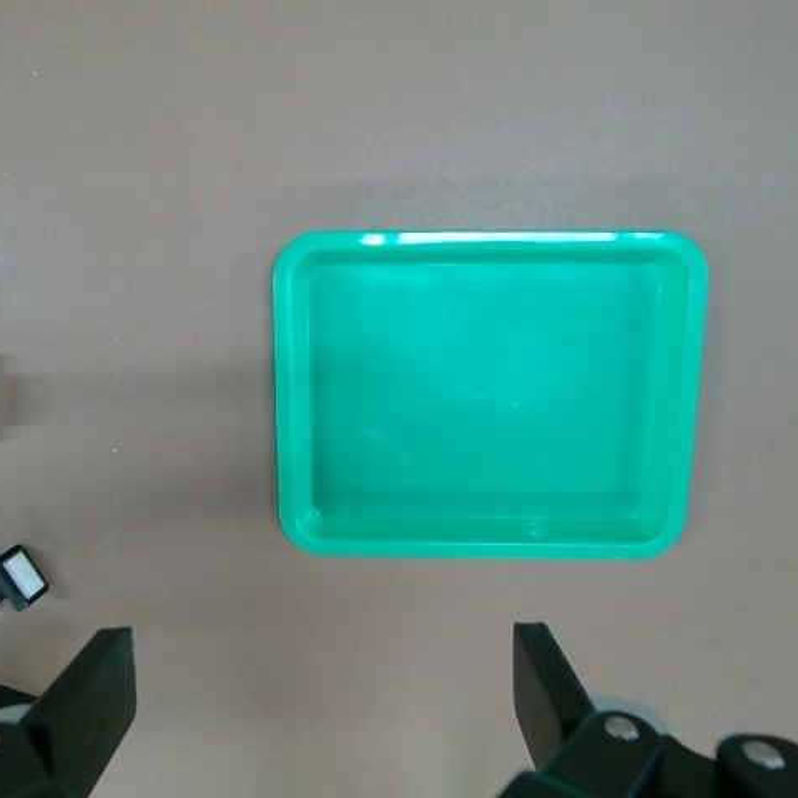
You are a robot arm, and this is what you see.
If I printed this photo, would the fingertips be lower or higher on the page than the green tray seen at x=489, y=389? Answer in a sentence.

The fingertips are lower in the photo.

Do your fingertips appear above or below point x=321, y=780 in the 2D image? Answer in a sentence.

In the 2D image, the fingertips are above point x=321, y=780.

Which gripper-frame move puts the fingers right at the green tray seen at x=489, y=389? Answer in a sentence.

Relative to the jaws and in their own frame, the green tray seen at x=489, y=389 is 0.117 m to the right, 0.026 m up and 0.376 m forward.

